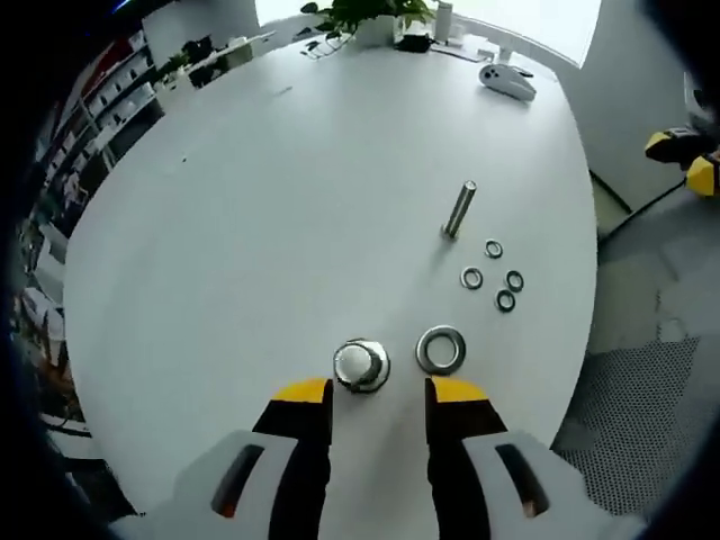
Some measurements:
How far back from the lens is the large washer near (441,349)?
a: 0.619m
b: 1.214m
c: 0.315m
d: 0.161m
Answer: d: 0.161m
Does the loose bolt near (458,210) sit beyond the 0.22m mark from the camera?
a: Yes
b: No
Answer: b: No
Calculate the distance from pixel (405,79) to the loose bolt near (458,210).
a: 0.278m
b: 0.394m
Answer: b: 0.394m
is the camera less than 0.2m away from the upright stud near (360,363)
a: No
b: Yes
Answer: b: Yes
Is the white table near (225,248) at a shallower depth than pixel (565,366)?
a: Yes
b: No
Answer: b: No
